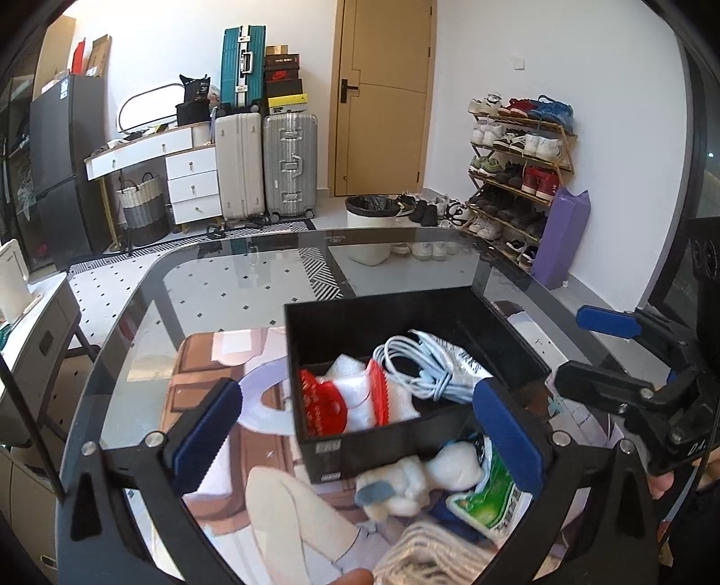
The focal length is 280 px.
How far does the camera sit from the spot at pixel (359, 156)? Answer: 2.190 meters
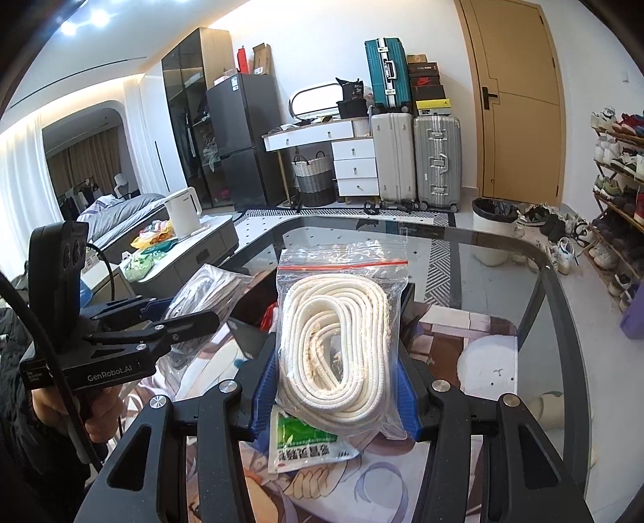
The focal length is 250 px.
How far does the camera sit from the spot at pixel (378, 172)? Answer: 1.774 meters
